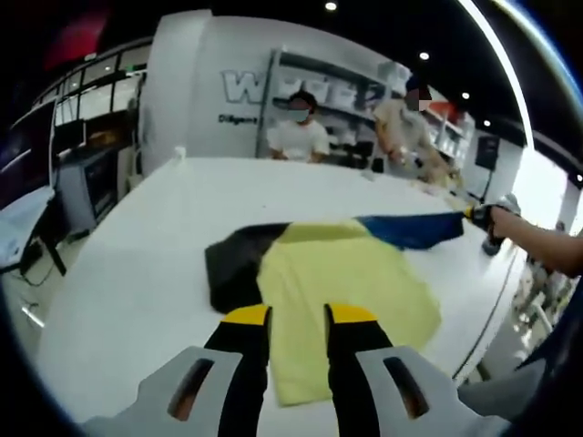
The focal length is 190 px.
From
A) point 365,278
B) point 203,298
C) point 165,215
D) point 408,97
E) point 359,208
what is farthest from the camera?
point 408,97

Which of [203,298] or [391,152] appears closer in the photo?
[203,298]

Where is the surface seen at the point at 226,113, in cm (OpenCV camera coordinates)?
(-95.0, -144.4, 223.4)

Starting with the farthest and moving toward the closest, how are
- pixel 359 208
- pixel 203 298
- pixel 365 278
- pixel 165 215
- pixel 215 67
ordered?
pixel 215 67, pixel 359 208, pixel 165 215, pixel 365 278, pixel 203 298

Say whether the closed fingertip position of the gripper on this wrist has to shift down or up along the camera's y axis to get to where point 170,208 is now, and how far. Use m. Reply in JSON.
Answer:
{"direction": "up", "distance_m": 0.083}

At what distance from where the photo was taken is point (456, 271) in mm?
411

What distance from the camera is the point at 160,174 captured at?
0.68 metres

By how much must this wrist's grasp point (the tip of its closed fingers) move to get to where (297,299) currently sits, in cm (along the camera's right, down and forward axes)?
(0.4, 7.7, 16.9)

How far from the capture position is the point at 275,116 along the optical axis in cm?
237.4

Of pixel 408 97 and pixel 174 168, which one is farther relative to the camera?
pixel 408 97

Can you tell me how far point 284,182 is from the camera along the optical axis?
780 millimetres

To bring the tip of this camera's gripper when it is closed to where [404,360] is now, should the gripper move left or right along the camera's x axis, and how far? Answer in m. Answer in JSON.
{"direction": "right", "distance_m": 0.044}

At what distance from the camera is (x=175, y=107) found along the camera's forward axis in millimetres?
1762

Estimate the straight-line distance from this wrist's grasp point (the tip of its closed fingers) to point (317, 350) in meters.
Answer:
0.16

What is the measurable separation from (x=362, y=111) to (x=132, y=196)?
3.22 metres

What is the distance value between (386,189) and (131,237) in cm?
112.6

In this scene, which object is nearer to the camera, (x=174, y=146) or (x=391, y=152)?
(x=391, y=152)

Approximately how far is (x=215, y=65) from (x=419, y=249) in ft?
9.50

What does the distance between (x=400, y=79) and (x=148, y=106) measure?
344.7 cm

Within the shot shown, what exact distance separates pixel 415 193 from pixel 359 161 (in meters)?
1.48

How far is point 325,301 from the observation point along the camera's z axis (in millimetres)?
297

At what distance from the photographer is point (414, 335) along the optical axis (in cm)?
24.1

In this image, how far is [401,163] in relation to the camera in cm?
134.3

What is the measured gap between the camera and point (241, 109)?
7.454 feet

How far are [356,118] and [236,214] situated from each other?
297.9 cm

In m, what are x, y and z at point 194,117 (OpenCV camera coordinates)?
(-1.380, -1.379, 2.106)

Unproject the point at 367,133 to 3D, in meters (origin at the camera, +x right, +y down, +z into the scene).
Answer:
(1.202, -1.455, 2.893)
